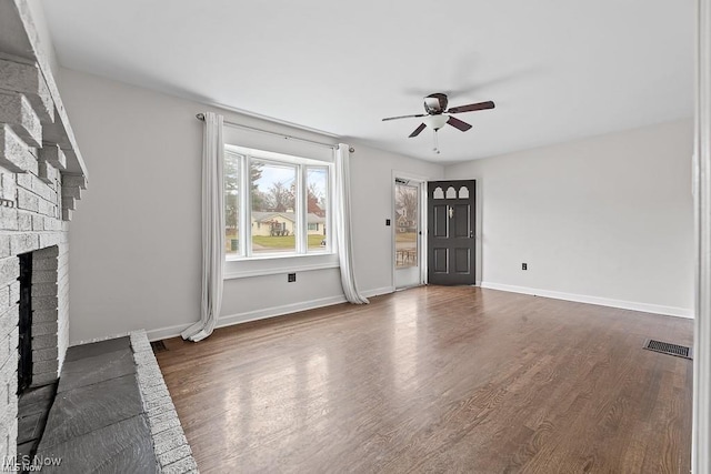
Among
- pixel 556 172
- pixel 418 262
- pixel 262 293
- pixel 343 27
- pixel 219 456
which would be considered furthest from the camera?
pixel 418 262

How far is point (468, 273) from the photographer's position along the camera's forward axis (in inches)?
245

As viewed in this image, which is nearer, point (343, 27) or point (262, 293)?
point (343, 27)

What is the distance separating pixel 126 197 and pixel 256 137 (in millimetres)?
1517

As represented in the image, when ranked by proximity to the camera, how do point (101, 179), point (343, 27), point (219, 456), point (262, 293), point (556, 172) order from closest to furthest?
point (219, 456) < point (343, 27) < point (101, 179) < point (262, 293) < point (556, 172)

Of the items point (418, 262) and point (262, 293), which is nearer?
point (262, 293)

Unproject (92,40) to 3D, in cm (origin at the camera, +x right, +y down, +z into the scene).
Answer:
(-189, -142, 240)

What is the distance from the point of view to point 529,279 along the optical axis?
18.1 feet

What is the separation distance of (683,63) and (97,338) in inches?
213

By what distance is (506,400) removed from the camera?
215 cm

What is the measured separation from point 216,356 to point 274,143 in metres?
2.52

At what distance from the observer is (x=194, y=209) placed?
347 cm

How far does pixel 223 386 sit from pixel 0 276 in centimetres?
164

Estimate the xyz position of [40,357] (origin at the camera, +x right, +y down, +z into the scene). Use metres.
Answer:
(-2.00, 0.77, 2.11)

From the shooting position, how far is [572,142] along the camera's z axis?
4980mm

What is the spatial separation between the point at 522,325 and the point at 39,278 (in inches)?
167

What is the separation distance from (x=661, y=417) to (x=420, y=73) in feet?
9.59

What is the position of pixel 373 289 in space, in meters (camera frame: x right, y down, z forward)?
(0.29, 0.84, 5.33)

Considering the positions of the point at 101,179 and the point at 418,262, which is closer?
the point at 101,179

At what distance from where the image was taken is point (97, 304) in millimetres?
2924

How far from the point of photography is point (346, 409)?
2.06 metres

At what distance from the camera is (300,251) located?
4.61m

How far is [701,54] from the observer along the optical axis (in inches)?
15.1
